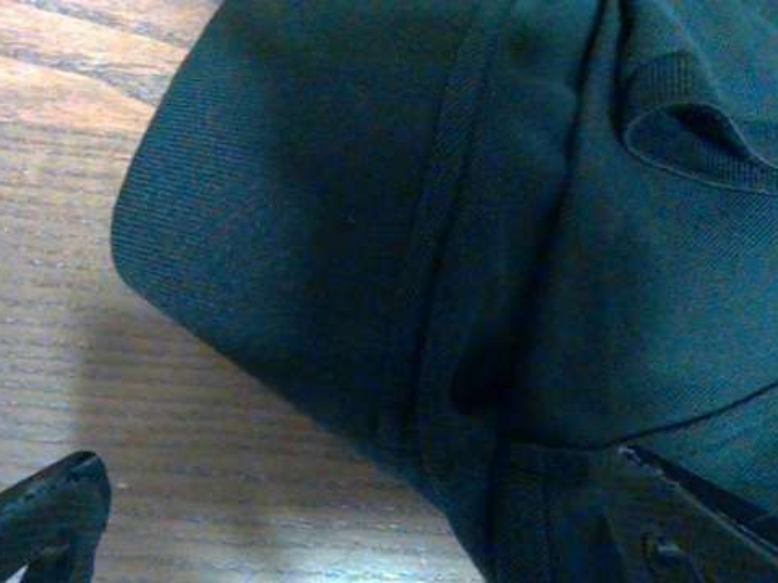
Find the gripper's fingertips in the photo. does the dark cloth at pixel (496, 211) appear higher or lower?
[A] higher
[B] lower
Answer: A
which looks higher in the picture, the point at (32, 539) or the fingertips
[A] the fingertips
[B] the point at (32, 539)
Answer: A
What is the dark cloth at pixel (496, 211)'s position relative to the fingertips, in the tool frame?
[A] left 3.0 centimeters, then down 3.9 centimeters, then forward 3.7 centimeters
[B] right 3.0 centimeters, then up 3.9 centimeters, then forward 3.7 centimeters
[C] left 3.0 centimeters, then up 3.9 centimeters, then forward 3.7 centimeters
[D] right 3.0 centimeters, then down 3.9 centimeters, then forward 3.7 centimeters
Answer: B
